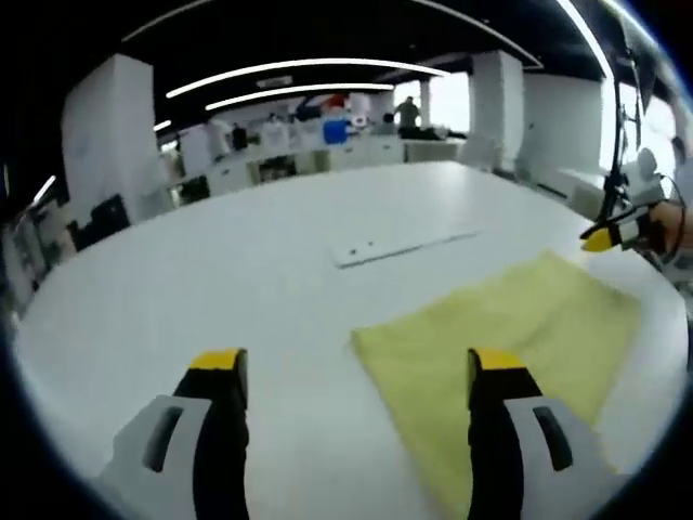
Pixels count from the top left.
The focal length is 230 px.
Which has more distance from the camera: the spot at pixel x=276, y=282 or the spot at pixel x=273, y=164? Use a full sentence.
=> Checking the spot at pixel x=273, y=164 against the spot at pixel x=276, y=282, the farther from the camera turns out to be the spot at pixel x=273, y=164.
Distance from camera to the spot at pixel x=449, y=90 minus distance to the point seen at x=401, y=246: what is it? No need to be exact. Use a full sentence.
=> Relative to the camera, the spot at pixel x=449, y=90 is deeper than the point seen at x=401, y=246 by 378 centimeters.
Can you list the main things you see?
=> white table, yellow cloth, gripper fingers, ceiling lights, pillars, a person
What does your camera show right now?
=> A gripper's two yellow-tipped fingers are over a white table with a yellow cloth on it, in a large room with strip lights and a counter at the back.
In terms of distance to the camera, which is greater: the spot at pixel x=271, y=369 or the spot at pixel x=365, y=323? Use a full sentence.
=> Between the spot at pixel x=271, y=369 and the spot at pixel x=365, y=323, the one lying at greater depth is the spot at pixel x=365, y=323.
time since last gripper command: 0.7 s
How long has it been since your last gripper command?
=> 0.7 s
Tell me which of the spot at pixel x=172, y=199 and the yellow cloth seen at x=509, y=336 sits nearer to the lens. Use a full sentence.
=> The nearer to the camera, of the spot at pixel x=172, y=199 and the yellow cloth seen at x=509, y=336, is the yellow cloth seen at x=509, y=336.
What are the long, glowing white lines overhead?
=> ceiling lights
